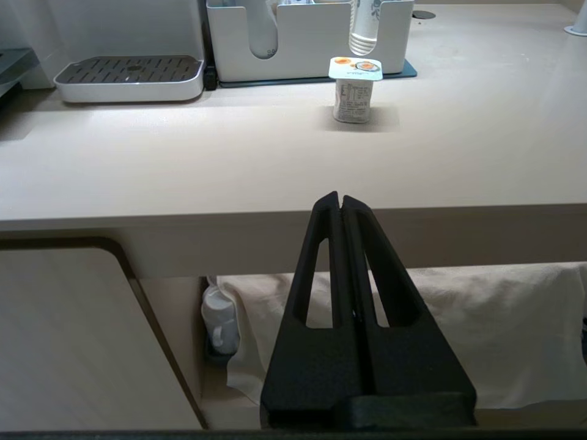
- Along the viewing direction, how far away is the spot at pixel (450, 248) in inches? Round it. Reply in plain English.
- Close to 17 inches.
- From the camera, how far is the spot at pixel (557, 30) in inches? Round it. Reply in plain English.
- 29 inches or so.
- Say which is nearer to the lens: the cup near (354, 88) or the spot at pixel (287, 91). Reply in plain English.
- The cup near (354, 88) is in front.
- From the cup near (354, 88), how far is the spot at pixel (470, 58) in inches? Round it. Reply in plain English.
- I get 12 inches.
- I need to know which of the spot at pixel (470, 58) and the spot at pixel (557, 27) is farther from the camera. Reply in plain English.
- The spot at pixel (557, 27) is more distant.
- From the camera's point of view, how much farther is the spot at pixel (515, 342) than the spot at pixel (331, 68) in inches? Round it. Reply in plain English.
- 10 inches more distance.
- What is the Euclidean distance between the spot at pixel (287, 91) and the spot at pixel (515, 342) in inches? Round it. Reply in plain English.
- 24 inches
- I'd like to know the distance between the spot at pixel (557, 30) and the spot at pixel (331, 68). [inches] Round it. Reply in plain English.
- Roughly 22 inches.
